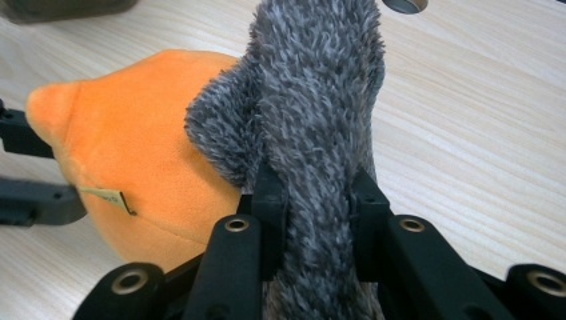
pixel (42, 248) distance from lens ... 18.6 centimetres
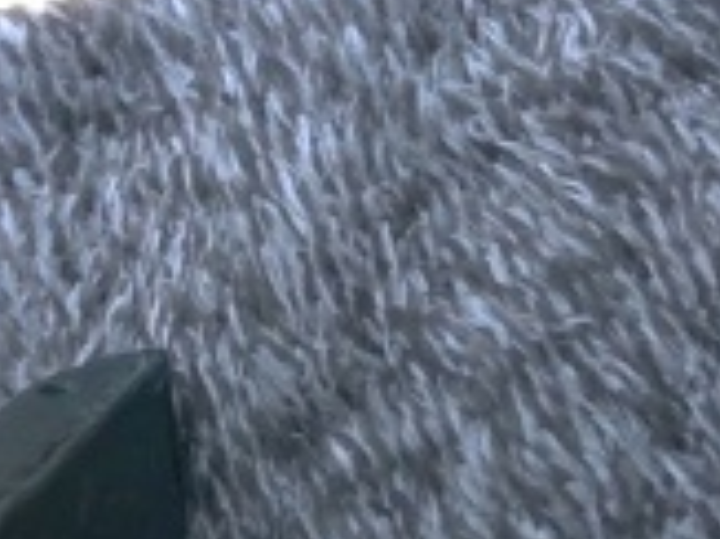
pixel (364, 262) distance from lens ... 9.7 centimetres
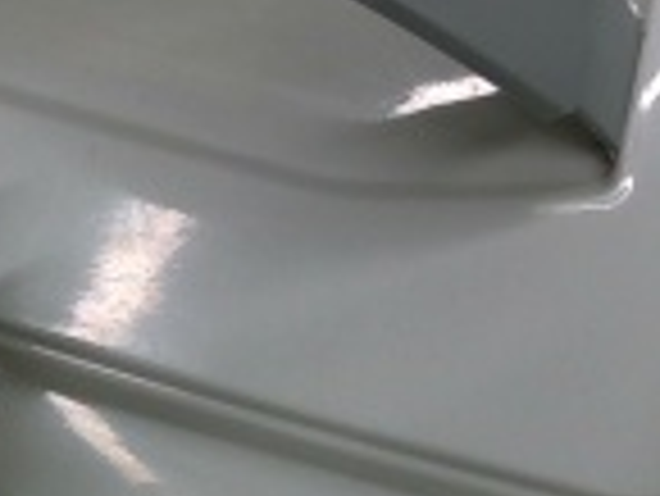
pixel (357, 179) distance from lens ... 12.9 centimetres
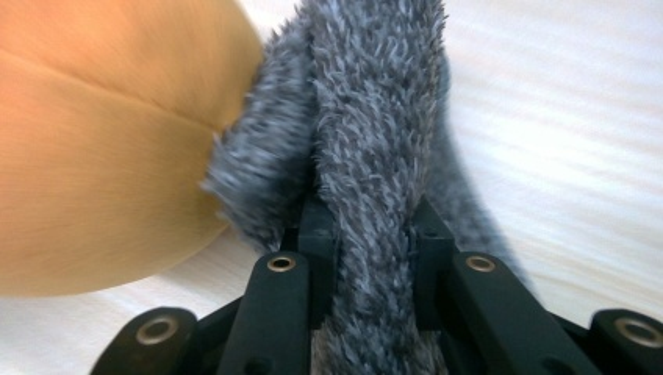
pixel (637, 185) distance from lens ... 13.6 centimetres
